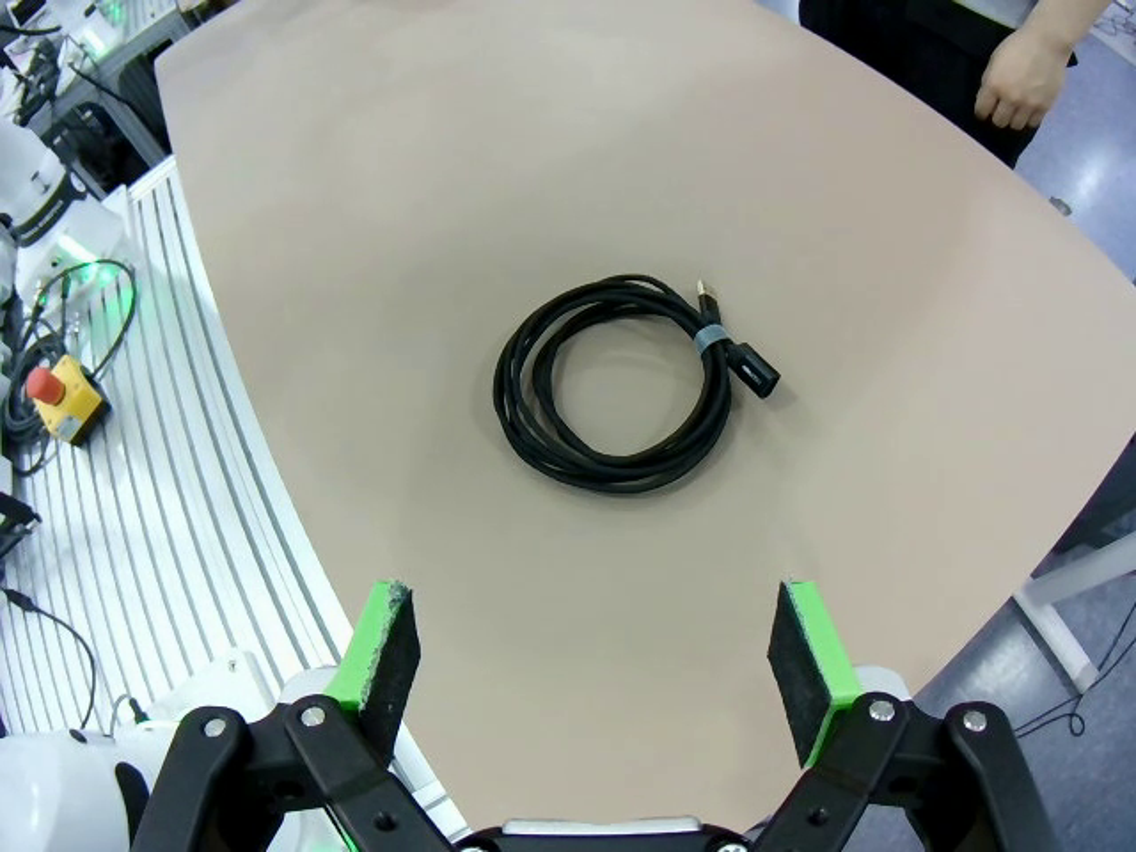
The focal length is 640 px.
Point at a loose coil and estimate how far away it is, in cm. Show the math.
Pixel: (520, 382)
Opposite edges: (527, 464), (716, 302)
Size in pixels = sqrt((716 - 527)^2 + (464 - 302)^2) = 249 px
Real size: about 15.2 cm
Distance from the camera = focal length * real size / size in pixels = 640 * 15.2 / 249 = 39.1 cm
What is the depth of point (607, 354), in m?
0.39
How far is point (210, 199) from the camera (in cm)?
53.0
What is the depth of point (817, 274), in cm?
39.2
